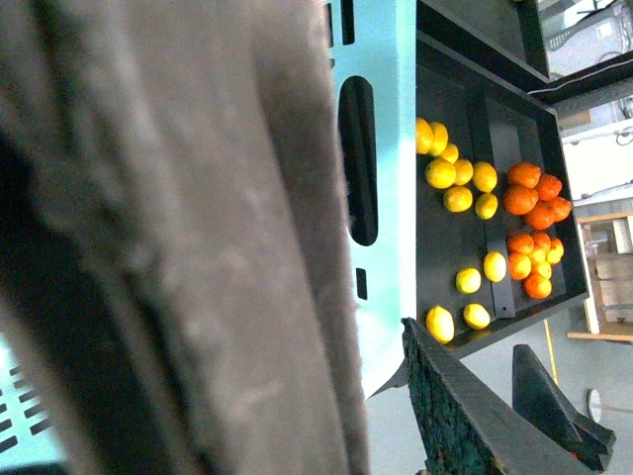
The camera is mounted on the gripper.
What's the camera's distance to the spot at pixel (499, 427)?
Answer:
Looks like 6.3 cm.
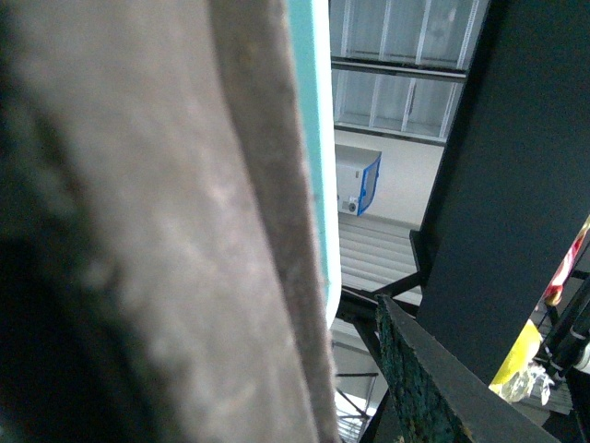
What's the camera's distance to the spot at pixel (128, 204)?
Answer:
Looks like 6.2 cm.
